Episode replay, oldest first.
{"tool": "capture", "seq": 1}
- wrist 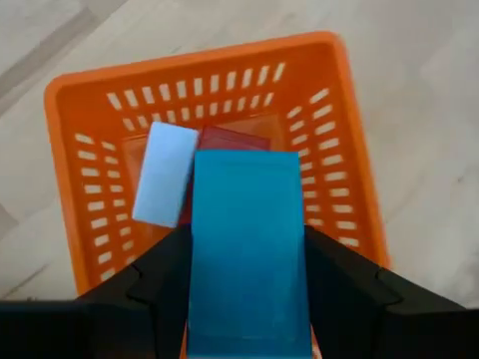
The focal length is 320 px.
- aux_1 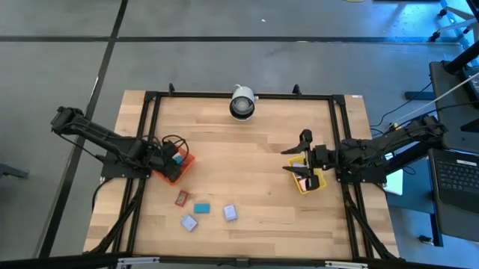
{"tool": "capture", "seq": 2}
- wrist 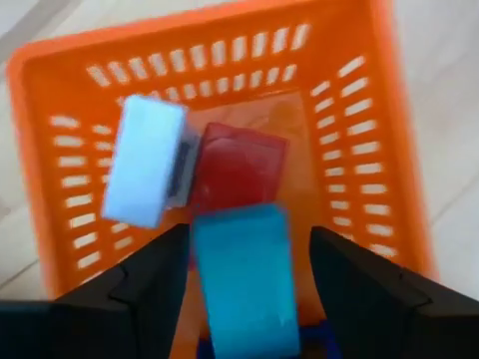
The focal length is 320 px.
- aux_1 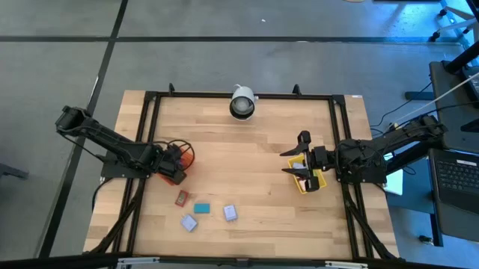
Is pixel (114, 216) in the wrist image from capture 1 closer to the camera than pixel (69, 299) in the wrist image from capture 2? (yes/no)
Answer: no
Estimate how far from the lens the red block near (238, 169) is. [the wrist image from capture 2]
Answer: around 4.8 inches
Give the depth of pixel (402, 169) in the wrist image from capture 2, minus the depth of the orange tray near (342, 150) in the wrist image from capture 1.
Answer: -1.4 inches
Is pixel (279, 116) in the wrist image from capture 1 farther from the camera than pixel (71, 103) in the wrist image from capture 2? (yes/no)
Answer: yes
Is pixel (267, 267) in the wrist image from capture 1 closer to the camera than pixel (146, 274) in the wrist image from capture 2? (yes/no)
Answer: no
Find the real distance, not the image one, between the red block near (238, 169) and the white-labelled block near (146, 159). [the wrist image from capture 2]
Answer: around 1.7 inches
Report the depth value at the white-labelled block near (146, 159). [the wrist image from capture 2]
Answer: around 3.4 inches
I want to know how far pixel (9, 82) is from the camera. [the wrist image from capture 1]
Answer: around 6.2 inches
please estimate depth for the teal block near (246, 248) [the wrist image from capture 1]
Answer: around 3.6 inches
